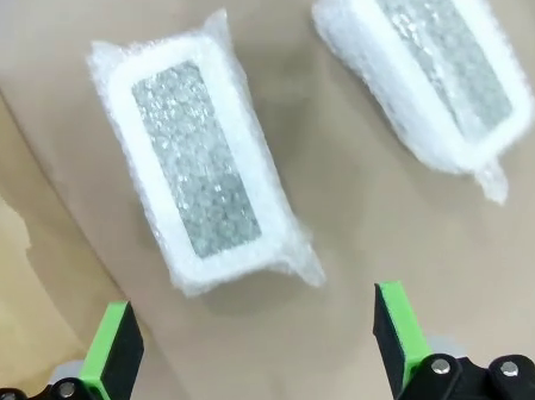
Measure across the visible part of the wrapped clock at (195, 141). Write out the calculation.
Actual size ~ 14.4 cm
Endpoints: (157, 41), (245, 273)
Size in pixels = sqrt((245 - 157)**2 + (273 - 41)**2) = 248 px
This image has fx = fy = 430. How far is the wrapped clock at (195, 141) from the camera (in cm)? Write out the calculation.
Distance from the camera = focal length * actual size / size in pixels = 430 * 14.4 / 248 = 25.0 cm
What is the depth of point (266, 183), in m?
0.244
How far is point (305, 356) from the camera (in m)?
0.318
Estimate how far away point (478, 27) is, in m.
0.221
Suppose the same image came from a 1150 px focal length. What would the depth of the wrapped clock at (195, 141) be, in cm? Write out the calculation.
Distance from the camera = focal length * actual size / size in pixels = 1150 * 14.4 / 248 = 66.8 cm
